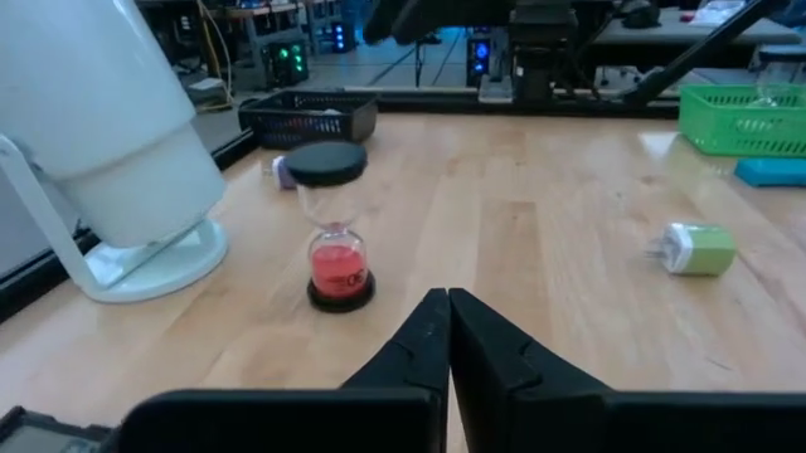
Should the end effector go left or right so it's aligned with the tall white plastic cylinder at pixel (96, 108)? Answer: It's left for the tall white plastic cylinder at pixel (96, 108).
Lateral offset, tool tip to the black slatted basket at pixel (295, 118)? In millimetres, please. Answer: 144mm left, more or less.
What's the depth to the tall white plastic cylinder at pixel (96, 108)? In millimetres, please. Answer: About 218mm.
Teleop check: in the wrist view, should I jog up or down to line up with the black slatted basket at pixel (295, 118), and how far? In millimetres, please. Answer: Moving 16mm up aligns it.
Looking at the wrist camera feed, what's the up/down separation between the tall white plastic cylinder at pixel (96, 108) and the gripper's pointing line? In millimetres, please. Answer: Approximately 43mm up.
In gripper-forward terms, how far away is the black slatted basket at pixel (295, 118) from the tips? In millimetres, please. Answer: 405mm in the pointing direction.
